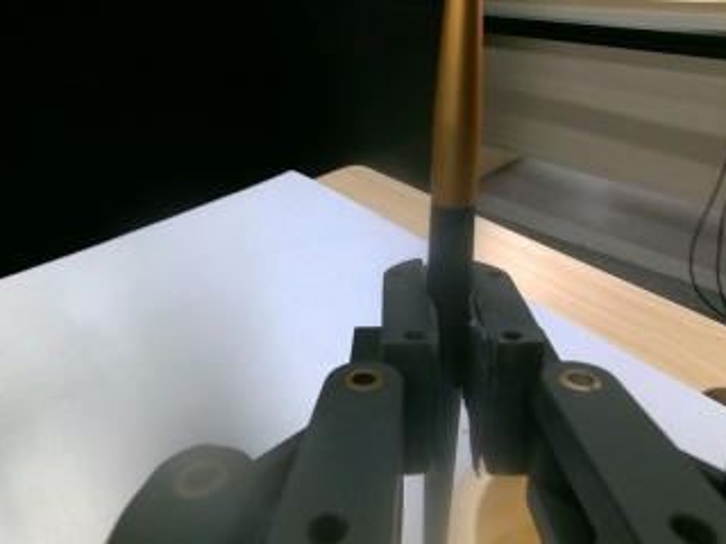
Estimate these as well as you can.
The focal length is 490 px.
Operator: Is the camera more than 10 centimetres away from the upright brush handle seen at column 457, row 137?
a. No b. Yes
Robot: a.
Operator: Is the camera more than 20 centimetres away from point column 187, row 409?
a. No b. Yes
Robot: b.
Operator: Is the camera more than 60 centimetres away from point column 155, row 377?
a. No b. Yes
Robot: a.
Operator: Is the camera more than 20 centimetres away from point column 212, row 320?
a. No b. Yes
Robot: b.
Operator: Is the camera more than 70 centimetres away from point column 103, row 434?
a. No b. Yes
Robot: a.
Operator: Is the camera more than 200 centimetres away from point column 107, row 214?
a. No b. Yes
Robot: a.
